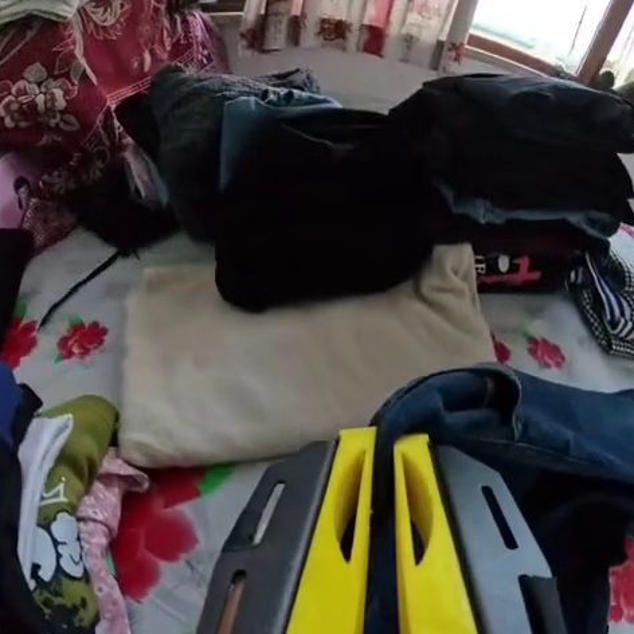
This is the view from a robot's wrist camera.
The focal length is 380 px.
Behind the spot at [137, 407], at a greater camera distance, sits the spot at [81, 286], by 20.9 cm.
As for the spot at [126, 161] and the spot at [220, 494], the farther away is the spot at [126, 161].
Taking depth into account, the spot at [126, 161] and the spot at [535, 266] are 78.0 cm apart.
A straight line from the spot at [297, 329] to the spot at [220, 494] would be 21.8 cm long.
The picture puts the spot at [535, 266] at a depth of 61.7 cm.
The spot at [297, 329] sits 48.0 cm from the camera.
